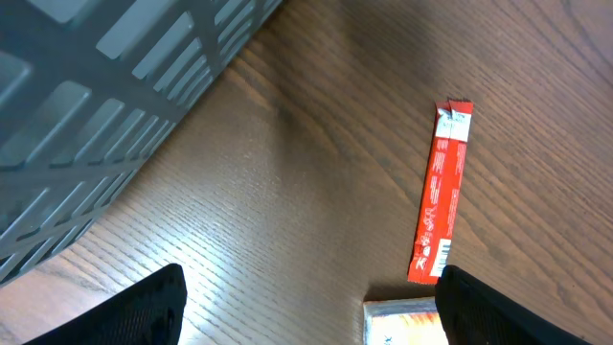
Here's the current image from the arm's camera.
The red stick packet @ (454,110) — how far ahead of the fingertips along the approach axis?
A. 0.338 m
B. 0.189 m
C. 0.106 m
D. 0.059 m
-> B
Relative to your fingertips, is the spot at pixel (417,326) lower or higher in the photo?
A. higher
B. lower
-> B
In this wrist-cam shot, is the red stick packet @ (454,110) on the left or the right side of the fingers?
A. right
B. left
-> A
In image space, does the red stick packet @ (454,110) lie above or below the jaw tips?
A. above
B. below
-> A
